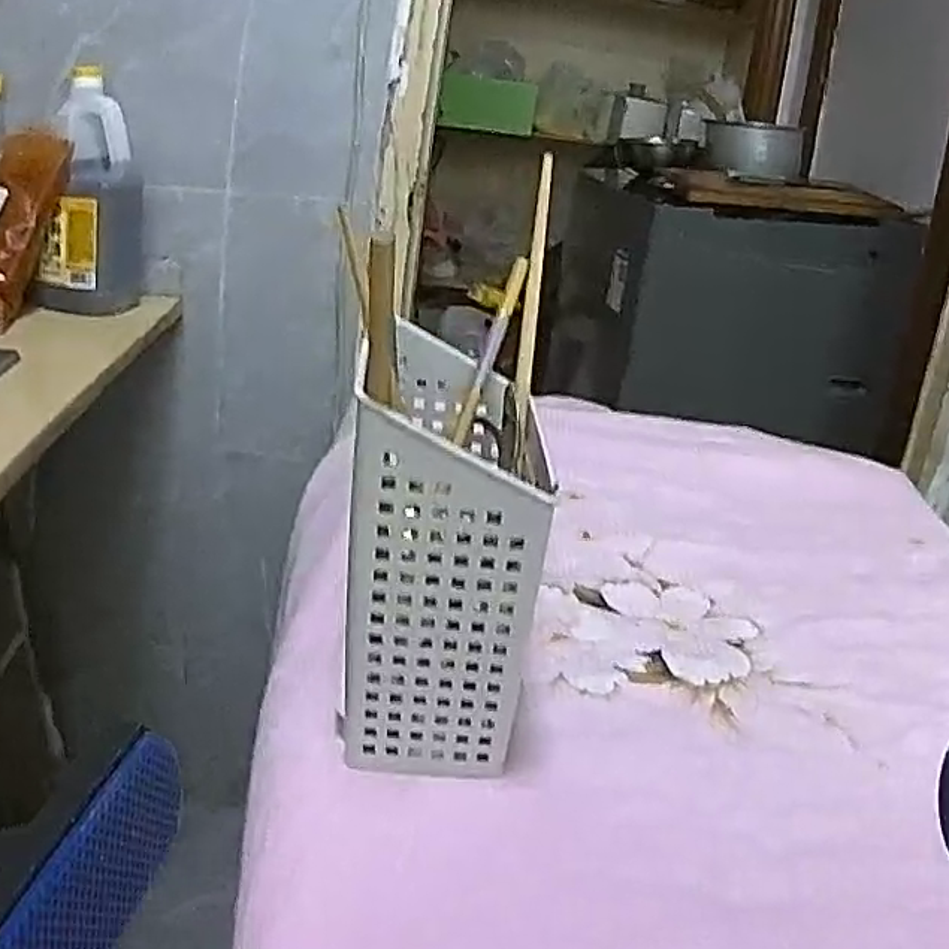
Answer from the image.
- the white perforated utensil holder located at column 446, row 532 physical width: 7 centimetres
- the white perforated utensil holder located at column 446, row 532 actual length: 19 centimetres
